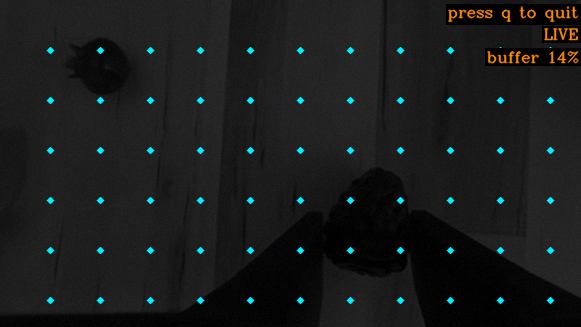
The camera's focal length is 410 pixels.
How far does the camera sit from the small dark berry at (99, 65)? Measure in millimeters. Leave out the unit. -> 117
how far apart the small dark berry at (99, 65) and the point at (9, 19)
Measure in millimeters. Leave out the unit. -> 38
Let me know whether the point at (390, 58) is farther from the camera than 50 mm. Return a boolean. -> True
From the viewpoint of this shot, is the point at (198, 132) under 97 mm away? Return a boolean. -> False
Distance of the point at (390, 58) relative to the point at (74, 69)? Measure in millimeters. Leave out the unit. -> 88
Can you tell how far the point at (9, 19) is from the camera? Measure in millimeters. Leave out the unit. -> 130
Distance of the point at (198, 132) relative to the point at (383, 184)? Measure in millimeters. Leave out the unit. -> 56
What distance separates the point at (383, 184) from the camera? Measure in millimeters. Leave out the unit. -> 101
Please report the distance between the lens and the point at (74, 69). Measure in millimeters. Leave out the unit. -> 118
